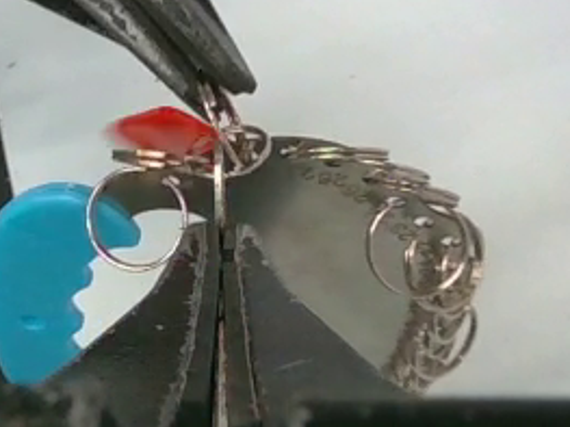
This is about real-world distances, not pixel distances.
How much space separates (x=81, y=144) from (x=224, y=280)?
15.85 inches

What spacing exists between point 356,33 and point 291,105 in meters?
0.073

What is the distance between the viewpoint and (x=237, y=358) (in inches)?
3.52

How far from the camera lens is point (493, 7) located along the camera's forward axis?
1.795 feet

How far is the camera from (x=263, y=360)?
3.44 inches

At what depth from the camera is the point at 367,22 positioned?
1.790ft

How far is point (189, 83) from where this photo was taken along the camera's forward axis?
0.541ft

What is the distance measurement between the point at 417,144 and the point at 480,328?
117 mm

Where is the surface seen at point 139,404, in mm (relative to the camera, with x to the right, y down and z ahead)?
(-13, 17, 75)

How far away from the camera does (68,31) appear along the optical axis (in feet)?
1.839

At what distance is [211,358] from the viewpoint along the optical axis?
0.296 ft

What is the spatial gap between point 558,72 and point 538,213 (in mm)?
107

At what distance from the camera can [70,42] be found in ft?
1.814

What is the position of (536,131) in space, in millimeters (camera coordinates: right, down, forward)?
(141, -47, 486)

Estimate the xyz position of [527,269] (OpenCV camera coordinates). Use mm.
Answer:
(120, 27, 433)

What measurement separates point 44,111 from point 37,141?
25 mm

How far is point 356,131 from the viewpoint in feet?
1.612
